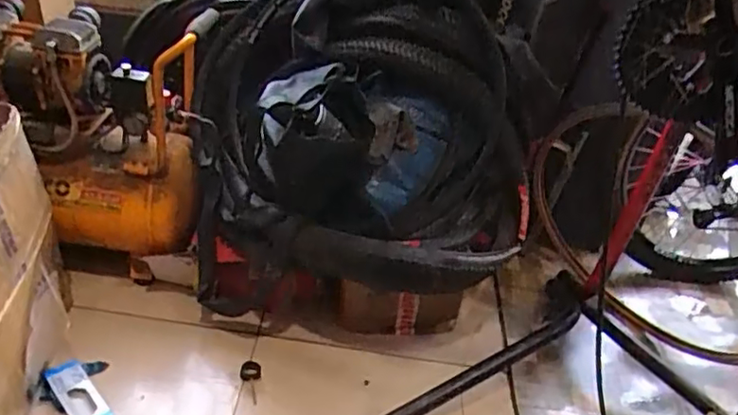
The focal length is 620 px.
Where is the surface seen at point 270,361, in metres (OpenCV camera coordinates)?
(-0.219, 0.341, 1.366)

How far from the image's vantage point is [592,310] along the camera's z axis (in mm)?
1402

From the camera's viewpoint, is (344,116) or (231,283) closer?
(344,116)

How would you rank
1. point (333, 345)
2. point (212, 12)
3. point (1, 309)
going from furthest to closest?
point (333, 345) → point (212, 12) → point (1, 309)

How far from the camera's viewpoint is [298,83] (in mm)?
1323

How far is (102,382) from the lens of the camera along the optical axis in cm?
127.4

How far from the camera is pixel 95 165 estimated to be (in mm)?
1321

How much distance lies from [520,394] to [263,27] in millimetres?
996

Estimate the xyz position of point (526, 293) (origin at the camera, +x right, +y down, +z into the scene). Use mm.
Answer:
(415, 226, 1625)

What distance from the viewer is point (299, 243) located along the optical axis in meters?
1.286

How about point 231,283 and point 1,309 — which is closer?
point 1,309

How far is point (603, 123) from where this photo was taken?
143.6cm

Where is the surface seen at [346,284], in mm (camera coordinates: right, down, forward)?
(-48, 166, 1324)

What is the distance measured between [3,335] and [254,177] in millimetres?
539

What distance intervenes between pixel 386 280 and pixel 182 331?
48.7 centimetres

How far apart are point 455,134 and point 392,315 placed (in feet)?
1.411

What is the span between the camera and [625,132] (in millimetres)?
1448

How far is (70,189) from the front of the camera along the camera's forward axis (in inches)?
52.28

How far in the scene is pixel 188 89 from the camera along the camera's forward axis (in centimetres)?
135.4

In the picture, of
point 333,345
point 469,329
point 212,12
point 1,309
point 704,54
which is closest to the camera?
point 704,54

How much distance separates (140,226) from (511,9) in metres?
1.050

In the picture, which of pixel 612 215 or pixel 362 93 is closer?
pixel 362 93

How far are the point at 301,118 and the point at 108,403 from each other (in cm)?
67.8
